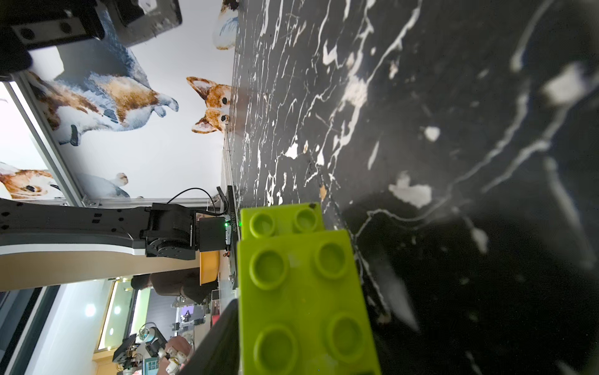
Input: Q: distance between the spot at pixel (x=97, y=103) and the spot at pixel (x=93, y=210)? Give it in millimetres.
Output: Roughly 320 mm.
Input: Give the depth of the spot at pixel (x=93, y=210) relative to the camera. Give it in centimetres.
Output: 33.6 cm.
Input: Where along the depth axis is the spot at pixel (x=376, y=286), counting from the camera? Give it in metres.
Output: Maybe 0.078 m.
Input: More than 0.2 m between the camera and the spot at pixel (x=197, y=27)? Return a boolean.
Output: true
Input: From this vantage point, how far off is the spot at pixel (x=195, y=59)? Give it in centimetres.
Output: The spot at pixel (x=195, y=59) sits about 49.2 cm away.
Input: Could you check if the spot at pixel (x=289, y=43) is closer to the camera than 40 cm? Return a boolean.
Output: true
